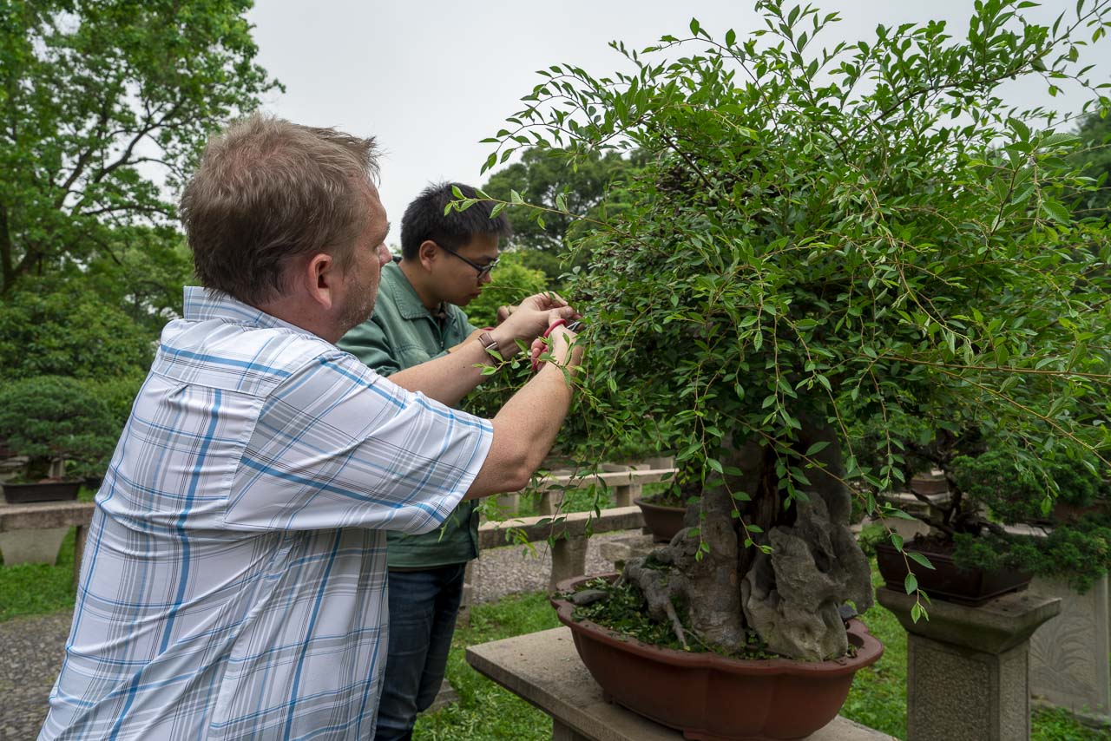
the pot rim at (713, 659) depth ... 163 cm
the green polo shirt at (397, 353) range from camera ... 206 cm
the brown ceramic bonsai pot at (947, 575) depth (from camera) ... 265 cm
